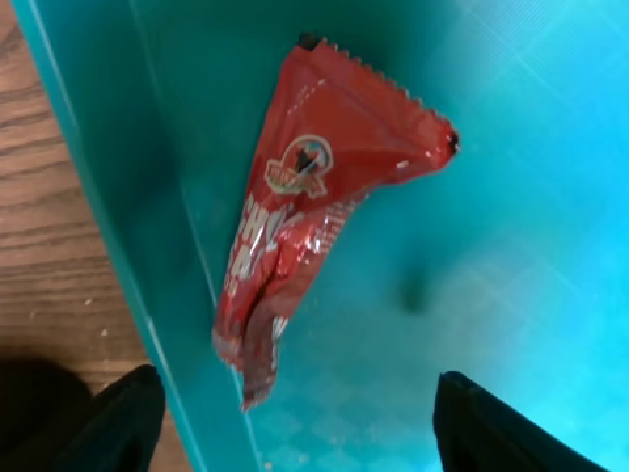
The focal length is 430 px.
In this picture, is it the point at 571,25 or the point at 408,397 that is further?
the point at 408,397

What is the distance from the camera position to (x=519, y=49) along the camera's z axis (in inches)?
3.21

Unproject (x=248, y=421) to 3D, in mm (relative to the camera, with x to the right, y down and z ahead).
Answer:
(-23, 64, 145)

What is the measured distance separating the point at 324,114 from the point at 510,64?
0.132ft

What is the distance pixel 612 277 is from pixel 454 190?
0.144ft

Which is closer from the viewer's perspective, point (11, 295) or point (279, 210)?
point (279, 210)

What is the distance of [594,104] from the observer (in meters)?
0.084

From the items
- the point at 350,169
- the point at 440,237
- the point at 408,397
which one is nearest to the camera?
the point at 350,169

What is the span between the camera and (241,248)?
0.087 metres

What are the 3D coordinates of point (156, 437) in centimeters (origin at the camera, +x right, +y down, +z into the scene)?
(-3.5, 4.4, 9.2)

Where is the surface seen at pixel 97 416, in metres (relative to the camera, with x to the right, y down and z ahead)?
(-0.035, 0.029, 0.066)

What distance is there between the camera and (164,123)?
99 millimetres

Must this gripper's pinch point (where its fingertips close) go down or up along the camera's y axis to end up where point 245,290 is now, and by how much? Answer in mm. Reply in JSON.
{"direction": "up", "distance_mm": 23}

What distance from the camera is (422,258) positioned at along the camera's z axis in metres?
0.106

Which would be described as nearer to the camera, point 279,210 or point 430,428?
point 279,210

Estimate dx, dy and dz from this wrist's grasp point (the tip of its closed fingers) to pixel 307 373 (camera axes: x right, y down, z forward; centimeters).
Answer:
(0.2, 0.8, 3.5)

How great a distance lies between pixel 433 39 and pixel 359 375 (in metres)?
0.092

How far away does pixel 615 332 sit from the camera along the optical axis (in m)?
0.108

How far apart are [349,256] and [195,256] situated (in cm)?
4.1

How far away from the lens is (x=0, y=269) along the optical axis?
0.132 m

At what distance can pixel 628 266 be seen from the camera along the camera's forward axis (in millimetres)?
99

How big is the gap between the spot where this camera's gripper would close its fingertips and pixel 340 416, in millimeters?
50

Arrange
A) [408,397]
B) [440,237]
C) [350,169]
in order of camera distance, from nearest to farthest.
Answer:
[350,169] < [440,237] < [408,397]

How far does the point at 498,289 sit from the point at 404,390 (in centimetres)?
4.3

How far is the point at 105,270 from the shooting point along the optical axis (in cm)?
12.5

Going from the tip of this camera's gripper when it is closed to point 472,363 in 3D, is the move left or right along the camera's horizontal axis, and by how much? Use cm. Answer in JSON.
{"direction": "right", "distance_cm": 4.8}

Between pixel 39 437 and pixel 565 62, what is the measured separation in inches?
4.31
